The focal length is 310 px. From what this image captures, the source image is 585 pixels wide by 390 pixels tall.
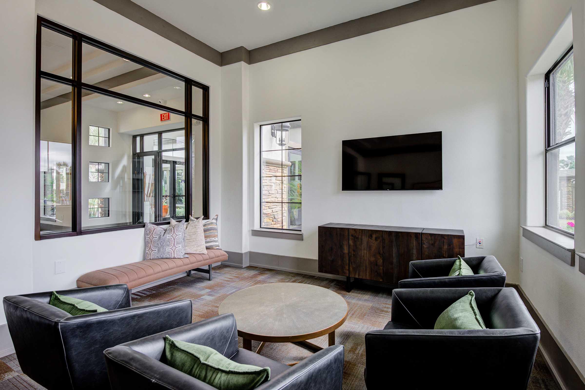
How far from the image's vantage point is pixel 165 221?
14.0 feet

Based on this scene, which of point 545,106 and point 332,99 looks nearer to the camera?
point 545,106

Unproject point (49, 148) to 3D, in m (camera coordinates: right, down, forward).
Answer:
(-2.39, -0.46, 3.04)

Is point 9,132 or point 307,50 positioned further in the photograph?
point 307,50

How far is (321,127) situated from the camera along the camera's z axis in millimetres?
4348

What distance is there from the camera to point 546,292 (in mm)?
2340

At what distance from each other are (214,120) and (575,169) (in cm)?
443

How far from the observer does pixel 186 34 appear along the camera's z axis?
4.44 meters

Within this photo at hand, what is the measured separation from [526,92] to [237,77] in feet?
12.4

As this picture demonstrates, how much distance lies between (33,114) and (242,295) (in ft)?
7.80

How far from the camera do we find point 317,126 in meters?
4.38

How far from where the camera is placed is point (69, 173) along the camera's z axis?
3.20 m

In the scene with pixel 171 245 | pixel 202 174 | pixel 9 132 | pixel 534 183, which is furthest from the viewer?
pixel 202 174

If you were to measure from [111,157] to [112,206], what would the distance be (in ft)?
1.90

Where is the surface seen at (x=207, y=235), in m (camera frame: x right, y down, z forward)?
(-1.22, 0.58, 4.42)

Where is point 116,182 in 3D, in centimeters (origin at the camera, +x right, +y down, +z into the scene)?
(-213, -15, 371)

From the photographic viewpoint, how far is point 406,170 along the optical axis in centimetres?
372

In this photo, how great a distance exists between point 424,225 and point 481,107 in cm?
145

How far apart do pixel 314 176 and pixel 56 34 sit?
3.27 metres

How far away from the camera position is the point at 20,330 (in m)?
1.49

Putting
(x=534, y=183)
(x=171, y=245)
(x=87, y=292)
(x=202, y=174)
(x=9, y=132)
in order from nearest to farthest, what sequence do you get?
(x=87, y=292)
(x=9, y=132)
(x=534, y=183)
(x=171, y=245)
(x=202, y=174)

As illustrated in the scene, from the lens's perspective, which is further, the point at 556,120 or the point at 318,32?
the point at 318,32

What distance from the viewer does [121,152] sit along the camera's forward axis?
380 centimetres
